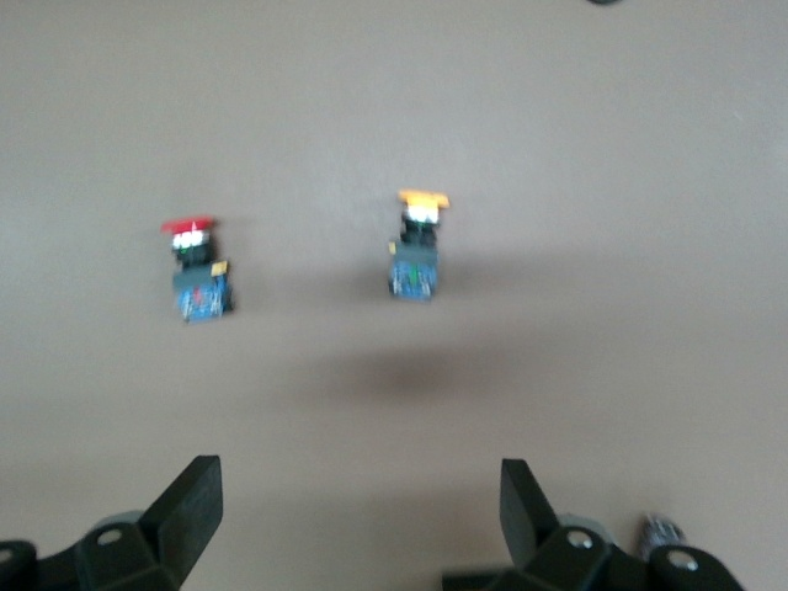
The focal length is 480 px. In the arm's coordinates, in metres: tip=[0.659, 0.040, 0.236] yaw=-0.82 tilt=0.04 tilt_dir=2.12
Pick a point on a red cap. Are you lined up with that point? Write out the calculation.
Red cap: at (201, 222)
Spot straight below the gripper: (392, 338)
Error right in the picture ≈ -0.146 m
Error up in the picture ≈ 0.098 m
Picture right, in the arm's axes = (cos(yaw), sin(yaw)) = (cos(-0.82), sin(-0.82)) = (0.682, -0.731)
Picture up, in the arm's axes = (-sin(yaw), cos(yaw)) = (0.731, 0.682)
Move = error right · picture right + error up · picture up = -0.146 · (0.682, -0.731) + 0.098 · (0.731, 0.682) = (-0.028, 0.174) m
Goal = tip + move = (0.659, 0.040) + (-0.028, 0.174) = (0.631, 0.214) m
Length of the move = √((-0.028)² + 0.174²) = 0.176 m
Lined up (within 0.02 m)? 0.176 ≥ 0.02, so no
